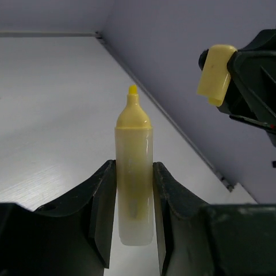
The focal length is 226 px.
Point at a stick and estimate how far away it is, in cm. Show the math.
Location: (133, 172)
Edges: (133, 85), (134, 245)
Size in pixels = sqrt((134 - 133)**2 + (245 - 85)**2) = 160 px
True size ~ 10.6 cm
Depth = focal length * true size / size in pixels = 226 * 10.6 / 160 = 15.0 cm
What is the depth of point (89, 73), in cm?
66.0
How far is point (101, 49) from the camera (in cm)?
77.2
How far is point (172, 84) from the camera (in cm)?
75.0
